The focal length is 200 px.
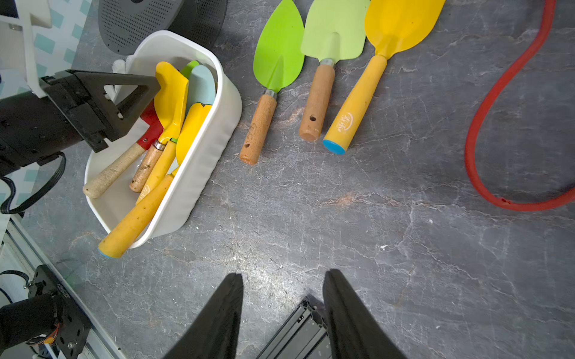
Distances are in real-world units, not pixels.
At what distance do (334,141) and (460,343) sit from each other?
0.20 meters

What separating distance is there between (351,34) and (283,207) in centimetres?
20.6

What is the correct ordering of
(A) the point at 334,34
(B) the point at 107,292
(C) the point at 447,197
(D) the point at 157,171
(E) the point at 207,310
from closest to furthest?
(E) the point at 207,310
(C) the point at 447,197
(A) the point at 334,34
(D) the point at 157,171
(B) the point at 107,292

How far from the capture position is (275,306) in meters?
0.23

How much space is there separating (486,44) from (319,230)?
9.12 inches

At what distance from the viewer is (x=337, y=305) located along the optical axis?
2.75 inches

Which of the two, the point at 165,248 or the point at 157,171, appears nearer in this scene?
the point at 157,171

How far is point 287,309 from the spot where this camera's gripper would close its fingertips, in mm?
163

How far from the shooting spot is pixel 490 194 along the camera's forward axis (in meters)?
0.16

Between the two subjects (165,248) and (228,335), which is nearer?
(228,335)

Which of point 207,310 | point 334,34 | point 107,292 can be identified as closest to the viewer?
point 207,310

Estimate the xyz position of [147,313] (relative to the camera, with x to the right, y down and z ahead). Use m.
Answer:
(-0.206, 0.198, 0.305)

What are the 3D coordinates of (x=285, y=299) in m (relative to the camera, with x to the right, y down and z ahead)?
(0.003, 0.134, 0.231)

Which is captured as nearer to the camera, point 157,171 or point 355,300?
point 355,300

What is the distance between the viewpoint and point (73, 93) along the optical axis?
0.20 meters

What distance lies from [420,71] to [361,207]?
14.4cm

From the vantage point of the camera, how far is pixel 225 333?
0.06 metres

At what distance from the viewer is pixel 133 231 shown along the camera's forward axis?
9.34 inches

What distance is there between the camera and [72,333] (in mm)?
350

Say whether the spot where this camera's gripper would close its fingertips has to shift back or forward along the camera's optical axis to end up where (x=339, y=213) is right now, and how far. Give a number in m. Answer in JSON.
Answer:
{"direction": "forward", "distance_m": 0.125}

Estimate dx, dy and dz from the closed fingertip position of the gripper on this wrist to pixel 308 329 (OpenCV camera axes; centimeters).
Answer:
(2.5, 9.4, 10.5)

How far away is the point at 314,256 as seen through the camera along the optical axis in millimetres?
225

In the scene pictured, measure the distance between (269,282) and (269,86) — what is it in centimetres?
22.6

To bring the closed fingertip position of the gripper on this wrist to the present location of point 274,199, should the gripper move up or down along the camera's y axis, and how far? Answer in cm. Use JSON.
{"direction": "up", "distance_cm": 2.0}

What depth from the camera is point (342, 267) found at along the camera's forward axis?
21.3 centimetres

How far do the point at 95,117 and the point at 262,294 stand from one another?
0.26m

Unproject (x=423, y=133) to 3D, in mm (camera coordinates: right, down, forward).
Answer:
(140, -37, 200)
